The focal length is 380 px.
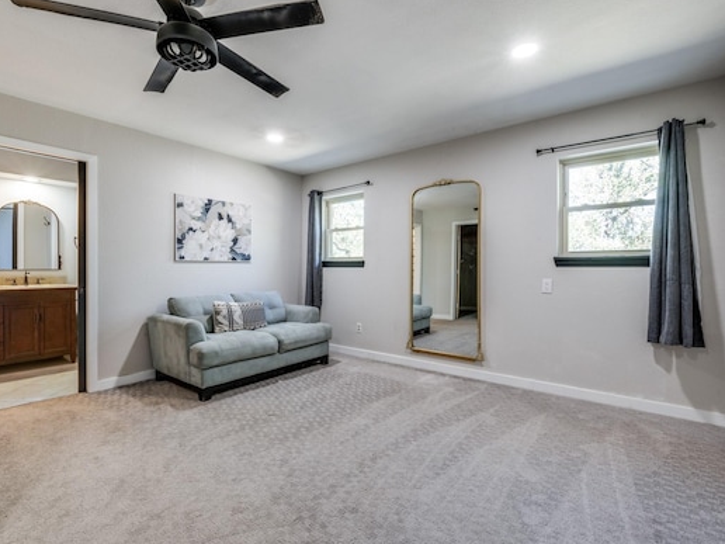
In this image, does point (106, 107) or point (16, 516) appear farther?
point (106, 107)

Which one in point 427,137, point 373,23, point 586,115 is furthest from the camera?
point 427,137

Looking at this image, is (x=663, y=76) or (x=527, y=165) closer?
(x=663, y=76)

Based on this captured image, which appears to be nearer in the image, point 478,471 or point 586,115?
point 478,471

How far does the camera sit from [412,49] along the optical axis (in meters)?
2.42

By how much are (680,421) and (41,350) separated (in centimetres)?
630

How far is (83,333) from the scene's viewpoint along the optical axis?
3461 mm

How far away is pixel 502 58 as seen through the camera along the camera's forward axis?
2.52 meters

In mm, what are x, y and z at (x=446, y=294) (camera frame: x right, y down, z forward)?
(918, 248, 4199)

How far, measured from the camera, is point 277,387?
11.8 ft

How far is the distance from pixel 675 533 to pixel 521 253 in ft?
7.88

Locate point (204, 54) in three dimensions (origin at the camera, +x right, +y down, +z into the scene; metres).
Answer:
(-0.77, -1.07, 1.84)

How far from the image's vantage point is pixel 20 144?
308 centimetres

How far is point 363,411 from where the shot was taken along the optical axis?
9.91 ft

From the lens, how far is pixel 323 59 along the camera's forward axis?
2.52 metres

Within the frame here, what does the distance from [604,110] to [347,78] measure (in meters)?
2.21

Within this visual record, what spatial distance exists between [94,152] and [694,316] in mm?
5176

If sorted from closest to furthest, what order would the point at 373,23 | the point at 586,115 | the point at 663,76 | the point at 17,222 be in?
the point at 373,23 → the point at 663,76 → the point at 586,115 → the point at 17,222

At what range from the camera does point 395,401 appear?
10.7ft

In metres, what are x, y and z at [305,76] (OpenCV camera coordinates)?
(-0.41, -1.42, 2.74)

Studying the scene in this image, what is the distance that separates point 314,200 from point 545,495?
4.26 meters

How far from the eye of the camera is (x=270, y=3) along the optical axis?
2009mm

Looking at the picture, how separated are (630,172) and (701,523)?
8.35 feet
